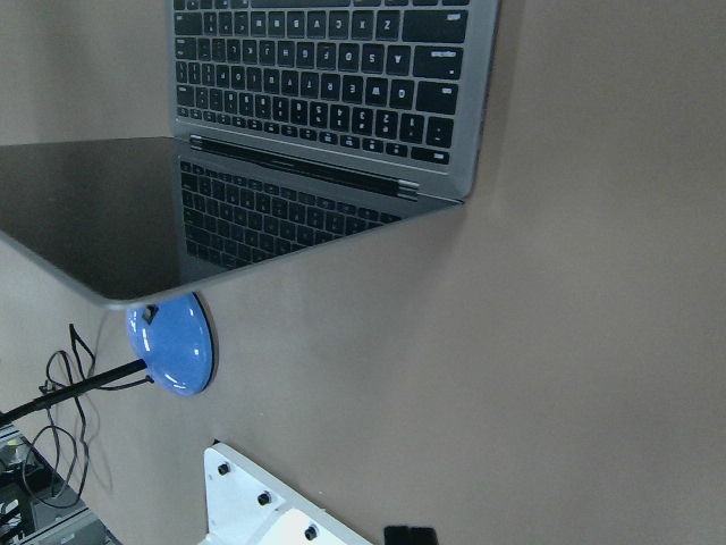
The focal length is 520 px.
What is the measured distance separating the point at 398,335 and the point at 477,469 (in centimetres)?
10.1

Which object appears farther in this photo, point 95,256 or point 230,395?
point 230,395

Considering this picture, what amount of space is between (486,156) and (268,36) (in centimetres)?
18.4

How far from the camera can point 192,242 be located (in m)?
0.204

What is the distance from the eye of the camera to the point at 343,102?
0.339 m

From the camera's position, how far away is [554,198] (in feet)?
0.902

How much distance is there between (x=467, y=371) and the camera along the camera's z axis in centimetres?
33.3

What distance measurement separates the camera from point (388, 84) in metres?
0.314

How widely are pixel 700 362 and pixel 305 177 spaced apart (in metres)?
0.250

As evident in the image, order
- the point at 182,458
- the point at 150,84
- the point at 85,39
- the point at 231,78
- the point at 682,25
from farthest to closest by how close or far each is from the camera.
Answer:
the point at 182,458 → the point at 85,39 → the point at 150,84 → the point at 231,78 → the point at 682,25

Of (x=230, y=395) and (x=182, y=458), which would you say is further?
(x=182, y=458)

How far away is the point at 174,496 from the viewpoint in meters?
0.648

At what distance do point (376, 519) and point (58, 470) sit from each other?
76.2 centimetres

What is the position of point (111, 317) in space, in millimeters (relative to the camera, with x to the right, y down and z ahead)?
(-312, 57, 648)

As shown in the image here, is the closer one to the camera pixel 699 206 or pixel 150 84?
pixel 699 206

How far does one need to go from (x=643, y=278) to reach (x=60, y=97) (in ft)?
2.082

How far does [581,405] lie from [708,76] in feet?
0.569

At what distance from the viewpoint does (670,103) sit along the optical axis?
0.234 m

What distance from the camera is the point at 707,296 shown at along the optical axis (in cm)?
24.1

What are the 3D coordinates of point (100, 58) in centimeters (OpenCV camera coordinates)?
(-26.8, -21.5, 53.1)

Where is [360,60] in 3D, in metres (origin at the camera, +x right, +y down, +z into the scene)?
(-0.003, -0.129, 0.323)

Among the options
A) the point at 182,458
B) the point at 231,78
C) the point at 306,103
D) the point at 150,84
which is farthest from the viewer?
the point at 182,458

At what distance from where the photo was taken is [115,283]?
16.3 cm
